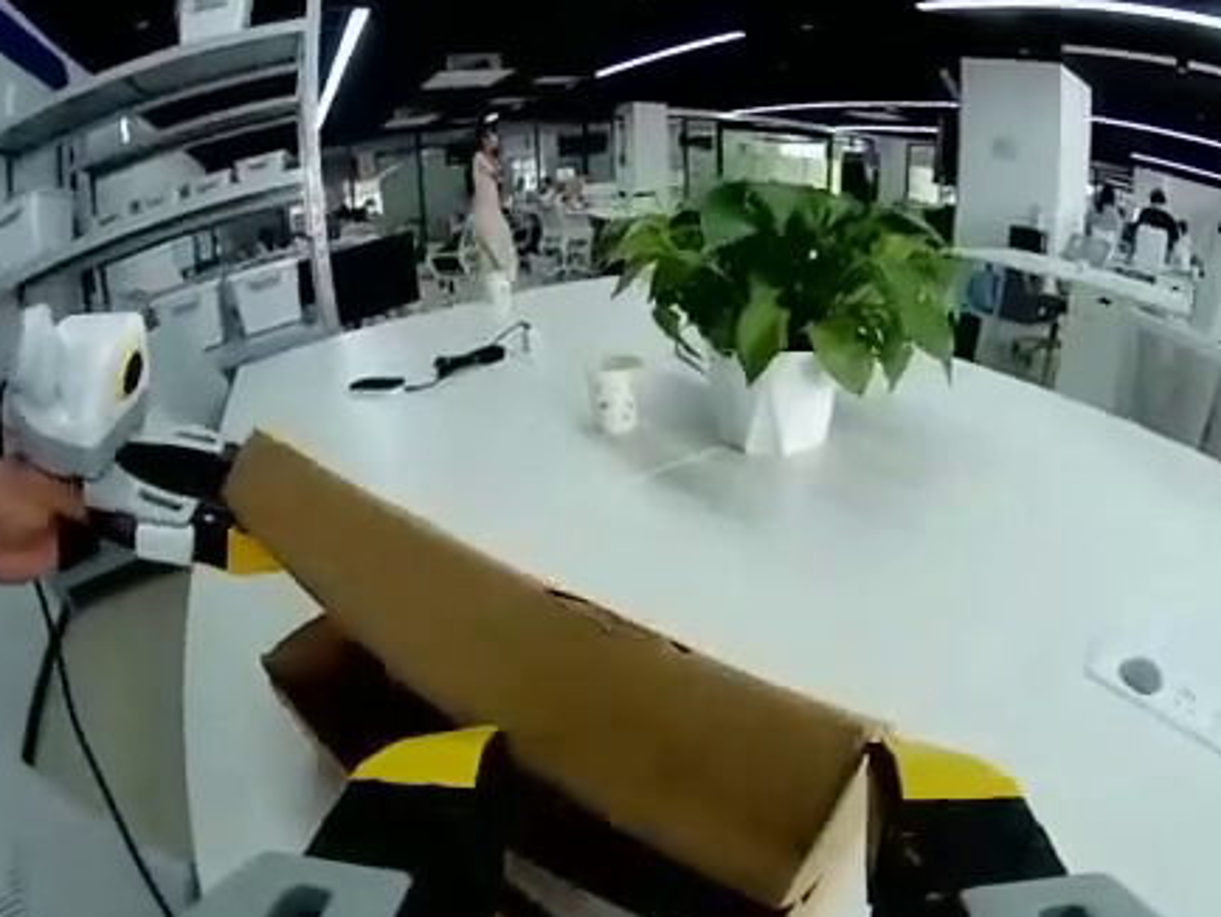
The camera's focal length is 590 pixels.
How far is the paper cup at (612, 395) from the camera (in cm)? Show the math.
Physical span: about 9.5 cm
Edges: (609, 434), (617, 356)
Span in pixels = sqrt((617 - 609)^2 + (434 - 356)^2) = 78 px
Distance from the camera = focal length * physical span / span in pixels = 590 * 9.5 / 78 = 71.9 cm
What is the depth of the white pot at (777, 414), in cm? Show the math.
Physical span: about 13.6 cm
Edges: (713, 403), (834, 403)
Span in pixels = 834 - 713 = 121 px
Distance from the camera = focal length * physical span / span in pixels = 590 * 13.6 / 121 = 66.3 cm
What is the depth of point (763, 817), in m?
0.09
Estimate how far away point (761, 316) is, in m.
0.49
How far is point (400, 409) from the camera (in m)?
0.82
